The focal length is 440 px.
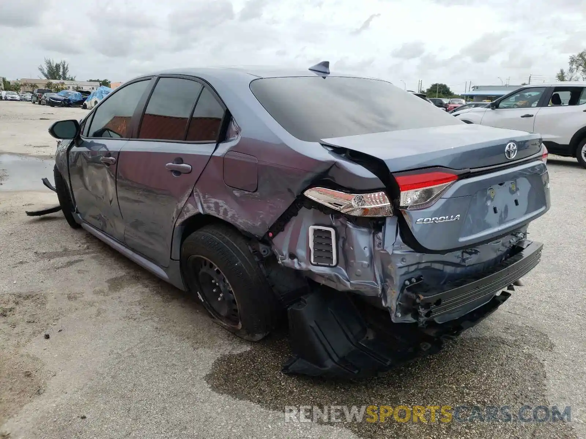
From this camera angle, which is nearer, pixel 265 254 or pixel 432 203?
pixel 432 203

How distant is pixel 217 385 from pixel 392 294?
1092 mm

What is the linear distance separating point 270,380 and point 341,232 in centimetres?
97

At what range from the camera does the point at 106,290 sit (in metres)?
3.51

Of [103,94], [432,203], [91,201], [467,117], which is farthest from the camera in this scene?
[103,94]

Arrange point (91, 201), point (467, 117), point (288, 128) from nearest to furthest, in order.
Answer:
point (288, 128), point (91, 201), point (467, 117)

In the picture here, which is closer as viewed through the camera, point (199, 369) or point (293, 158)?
point (293, 158)

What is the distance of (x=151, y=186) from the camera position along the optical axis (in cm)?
300

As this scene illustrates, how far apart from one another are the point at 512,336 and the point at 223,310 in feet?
6.07

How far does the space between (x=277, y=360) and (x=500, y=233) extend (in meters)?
1.41

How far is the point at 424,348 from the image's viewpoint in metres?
2.26

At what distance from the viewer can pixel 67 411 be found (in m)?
2.18

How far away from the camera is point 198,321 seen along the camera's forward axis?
304cm

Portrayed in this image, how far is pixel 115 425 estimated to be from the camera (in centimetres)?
208

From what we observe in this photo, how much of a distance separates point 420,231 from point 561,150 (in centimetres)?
881

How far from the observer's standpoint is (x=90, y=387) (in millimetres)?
2354

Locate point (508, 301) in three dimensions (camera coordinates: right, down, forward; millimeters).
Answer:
(1618, 616, 3314)

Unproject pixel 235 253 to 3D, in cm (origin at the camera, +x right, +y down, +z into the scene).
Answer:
(-32, 19, 245)

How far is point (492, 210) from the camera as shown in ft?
7.14

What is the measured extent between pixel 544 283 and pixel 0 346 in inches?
156

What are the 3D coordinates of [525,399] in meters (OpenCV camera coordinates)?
(1.19, 0.92, 2.25)

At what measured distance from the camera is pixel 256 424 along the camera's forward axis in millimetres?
2082

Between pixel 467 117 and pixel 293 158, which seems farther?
pixel 467 117
